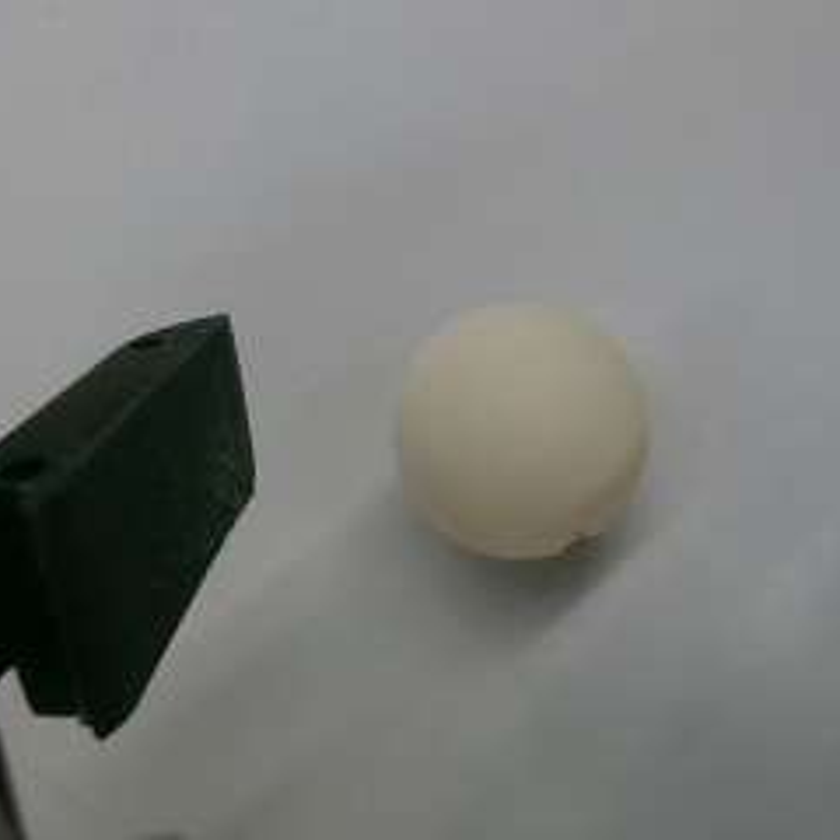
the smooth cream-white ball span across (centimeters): 3.6
